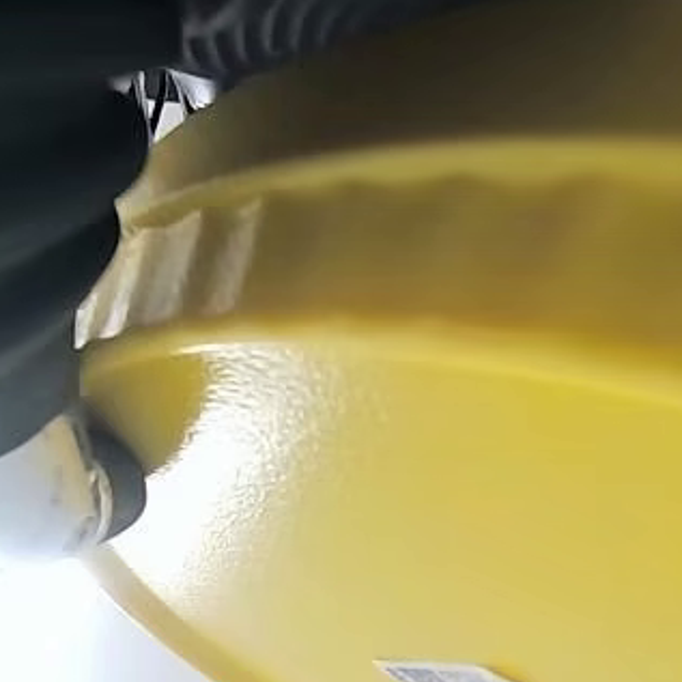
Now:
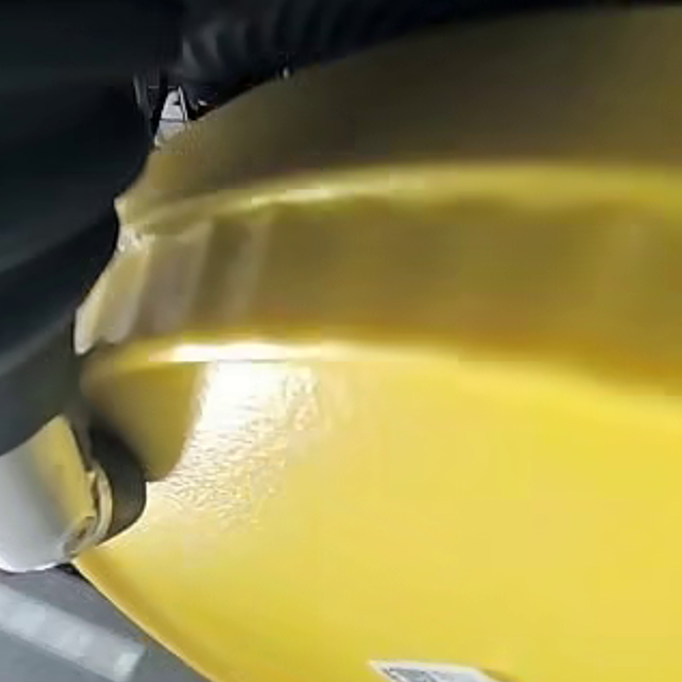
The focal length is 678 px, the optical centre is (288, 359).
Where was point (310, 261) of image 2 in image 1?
moved
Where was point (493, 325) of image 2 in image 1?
moved
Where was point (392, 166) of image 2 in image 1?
moved
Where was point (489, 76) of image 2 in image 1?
on the gripper
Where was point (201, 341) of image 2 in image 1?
moved
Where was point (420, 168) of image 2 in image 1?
moved
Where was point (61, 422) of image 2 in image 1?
on the gripper
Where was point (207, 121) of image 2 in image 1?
on the gripper
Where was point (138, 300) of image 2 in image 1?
moved
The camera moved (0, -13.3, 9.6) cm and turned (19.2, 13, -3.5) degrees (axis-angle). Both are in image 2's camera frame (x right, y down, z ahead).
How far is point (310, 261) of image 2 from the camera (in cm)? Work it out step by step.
Same point in image 1: it moved, so can't triangulate
Depth by eye ~ 6.6 cm
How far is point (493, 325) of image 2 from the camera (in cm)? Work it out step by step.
Same point in image 1: it moved, so can't triangulate
Depth by eye ~ 5.5 cm
